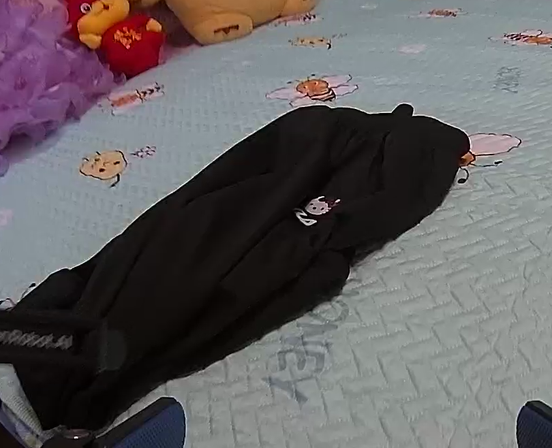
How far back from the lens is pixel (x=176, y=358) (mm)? Depth: 357 mm.
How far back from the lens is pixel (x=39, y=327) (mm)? Depth: 157 mm.
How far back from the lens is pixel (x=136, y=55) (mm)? Depth: 1150 mm.
